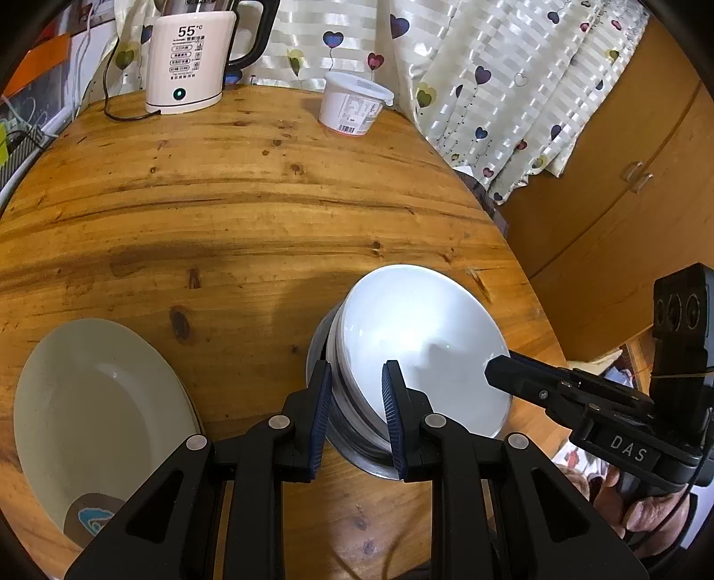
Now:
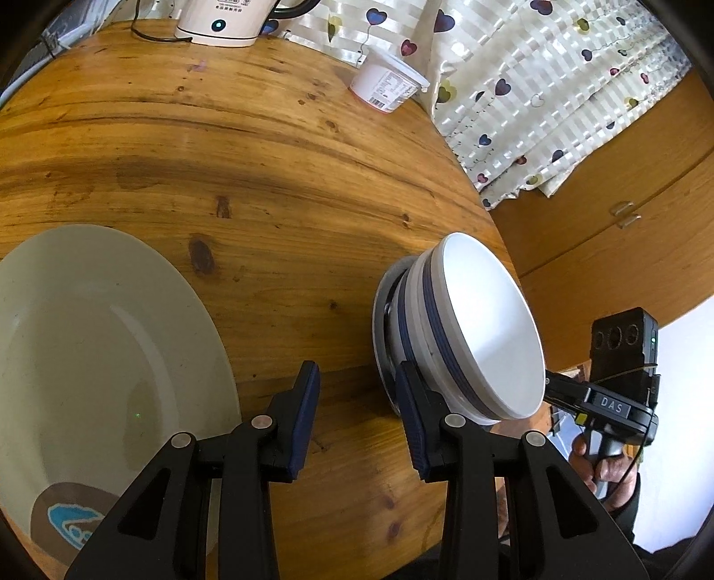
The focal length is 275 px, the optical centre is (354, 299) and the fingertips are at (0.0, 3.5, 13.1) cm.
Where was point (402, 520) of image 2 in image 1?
[378, 539]
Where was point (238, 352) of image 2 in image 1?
[212, 398]
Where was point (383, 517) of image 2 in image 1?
[356, 535]
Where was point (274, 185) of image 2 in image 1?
[236, 248]
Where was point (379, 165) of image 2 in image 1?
[346, 196]
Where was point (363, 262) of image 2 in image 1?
[324, 301]
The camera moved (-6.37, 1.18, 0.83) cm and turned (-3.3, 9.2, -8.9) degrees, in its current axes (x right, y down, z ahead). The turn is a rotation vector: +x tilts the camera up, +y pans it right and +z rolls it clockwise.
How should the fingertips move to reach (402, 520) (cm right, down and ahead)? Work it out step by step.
Match in image 1: (378, 539)
Lens distortion: too large to triangulate
Depth ≈ 13.4 cm
Right of the camera ≈ 3.1 cm
Down from the camera ≈ 14.5 cm
Offset = (right, down, depth) - fingertips = (3.1, 14.5, 13.4) - (0.0, 3.5, 13.1) = (3.1, 11.0, 0.3) cm
Between the fingers? no
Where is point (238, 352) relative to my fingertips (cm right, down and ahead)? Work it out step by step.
Match in image 1: (212, 398)
Lens distortion: too large to triangulate
Depth ≈ 12.9 cm
Right of the camera ≈ -5.9 cm
Down from the camera ≈ 2.7 cm
Offset = (right, down, depth) - fingertips = (-5.9, 2.7, 12.9) - (0.0, 3.5, 13.1) = (-5.9, -0.8, -0.2) cm
Between the fingers? no
